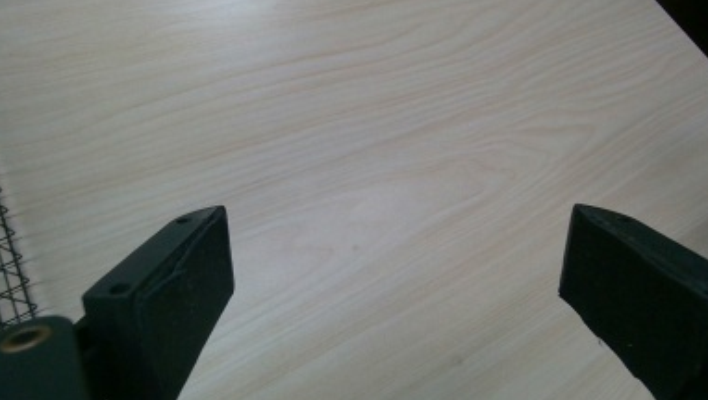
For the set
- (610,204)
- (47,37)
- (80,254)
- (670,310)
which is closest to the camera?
(670,310)

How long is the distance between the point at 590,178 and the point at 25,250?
0.353 m

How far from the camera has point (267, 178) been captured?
0.244m

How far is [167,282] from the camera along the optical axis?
0.069m

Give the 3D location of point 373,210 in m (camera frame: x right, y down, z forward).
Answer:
(0.012, 0.006, 0.250)

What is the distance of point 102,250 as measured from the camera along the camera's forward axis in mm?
209

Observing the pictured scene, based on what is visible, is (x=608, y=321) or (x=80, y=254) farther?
(x=80, y=254)

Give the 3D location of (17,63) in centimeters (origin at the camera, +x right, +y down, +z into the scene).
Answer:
(-19.7, -8.0, 23.6)

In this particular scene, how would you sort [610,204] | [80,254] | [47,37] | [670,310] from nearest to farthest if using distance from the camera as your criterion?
1. [670,310]
2. [80,254]
3. [47,37]
4. [610,204]

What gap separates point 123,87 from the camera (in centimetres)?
24.5

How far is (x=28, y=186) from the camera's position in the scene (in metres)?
0.213

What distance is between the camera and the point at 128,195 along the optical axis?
0.223 meters

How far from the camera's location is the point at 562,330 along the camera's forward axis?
0.797ft

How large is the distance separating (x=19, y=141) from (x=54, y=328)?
8.46 inches

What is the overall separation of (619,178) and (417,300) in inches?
7.51

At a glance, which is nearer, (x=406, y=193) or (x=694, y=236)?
(x=406, y=193)

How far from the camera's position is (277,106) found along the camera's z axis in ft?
0.867

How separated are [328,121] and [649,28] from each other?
33.9cm

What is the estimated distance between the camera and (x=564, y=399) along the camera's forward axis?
227 millimetres

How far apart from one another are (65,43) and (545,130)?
12.99 inches

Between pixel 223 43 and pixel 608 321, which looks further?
pixel 223 43

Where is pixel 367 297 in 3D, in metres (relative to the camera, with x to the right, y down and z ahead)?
(0.008, 0.055, 0.228)

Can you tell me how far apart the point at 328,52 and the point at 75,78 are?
0.160 meters
